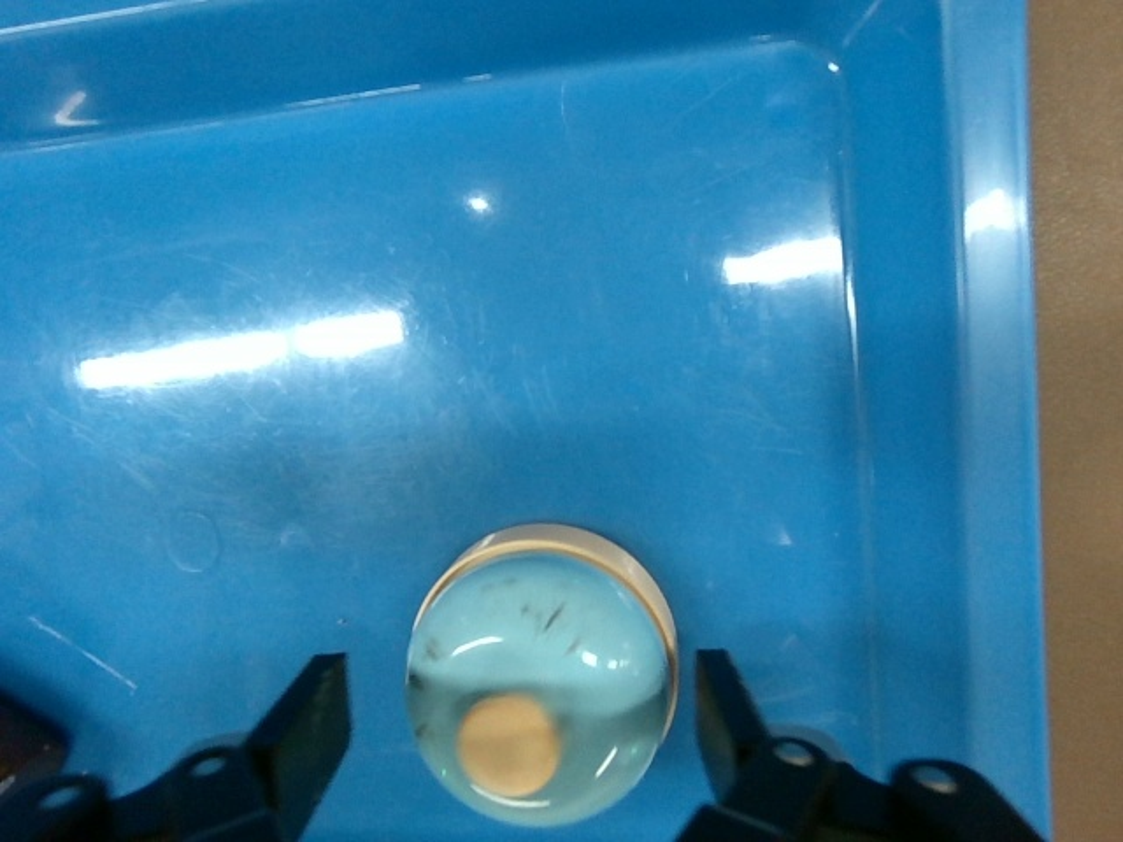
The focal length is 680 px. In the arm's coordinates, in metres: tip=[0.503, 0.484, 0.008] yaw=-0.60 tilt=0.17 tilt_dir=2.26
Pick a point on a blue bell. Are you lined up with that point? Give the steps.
Blue bell: at (541, 693)
Where the gripper would land: (520, 670)
Error right in the picture ≈ 0.010 m
Error up in the picture ≈ 0.010 m (measured parallel to the ground, though from here the point appears below the landing spot)
Picture right, in the arm's axes = (cos(yaw), sin(yaw)) = (cos(-0.60), sin(-0.60)) = (0.825, -0.565)
Picture up, in the arm's axes = (-sin(yaw), cos(yaw)) = (0.565, 0.825)
Move = error right · picture right + error up · picture up = 0.010 · (0.825, -0.565) + 0.010 · (0.565, 0.825) = (0.014, 0.003) m
New position = tip + move = (0.503, 0.484) + (0.014, 0.003) = (0.517, 0.487) m
Distance to move = √(0.014² + 0.003²) = 0.014 m
Lined up (within 0.02 m)? 0.014 < 0.02, so yes
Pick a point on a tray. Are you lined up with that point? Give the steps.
Tray: at (527, 264)
Where the gripper would land: (520, 670)
Error right in the picture ≈ 0.001 m
Error up in the picture ≈ 0.098 m
Picture right, in the arm's axes = (cos(yaw), sin(yaw)) = (cos(-0.60), sin(-0.60)) = (0.825, -0.565)
Picture up, in the arm's axes = (-sin(yaw), cos(yaw)) = (0.565, 0.825)
Move = error right · picture right + error up · picture up = 0.001 · (0.825, -0.565) + 0.098 · (0.565, 0.825) = (0.056, 0.080) m
New position = tip + move = (0.503, 0.484) + (0.056, 0.080) = (0.559, 0.564) m
Distance to move = √(0.056² + 0.080²) = 0.098 m
Lined up (within 0.02 m)? 0.098 ≥ 0.02, so no
